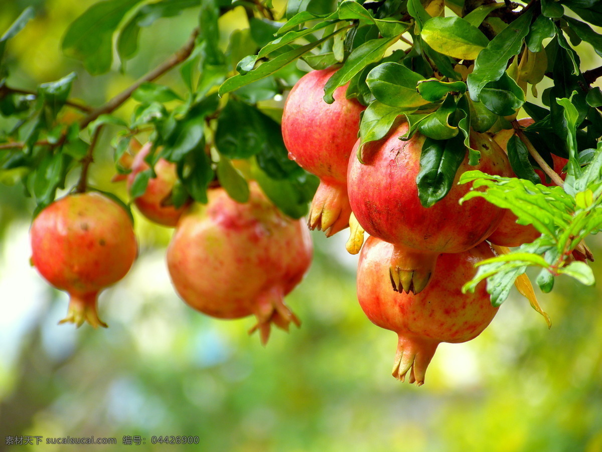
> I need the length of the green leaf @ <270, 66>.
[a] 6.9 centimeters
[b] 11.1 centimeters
a
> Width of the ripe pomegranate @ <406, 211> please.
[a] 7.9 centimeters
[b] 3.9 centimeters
a
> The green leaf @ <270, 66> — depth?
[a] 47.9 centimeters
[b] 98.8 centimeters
a
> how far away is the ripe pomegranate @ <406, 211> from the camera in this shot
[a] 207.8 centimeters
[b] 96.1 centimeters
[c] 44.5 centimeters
c
